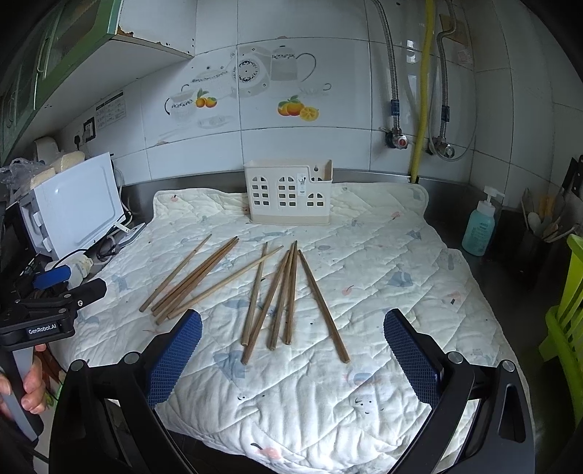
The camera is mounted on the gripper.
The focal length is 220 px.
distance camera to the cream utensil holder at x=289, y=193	47.9 centimetres
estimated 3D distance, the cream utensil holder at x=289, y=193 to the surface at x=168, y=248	29.5 centimetres
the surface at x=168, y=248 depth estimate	44.5 centimetres
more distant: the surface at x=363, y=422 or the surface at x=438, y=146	the surface at x=438, y=146
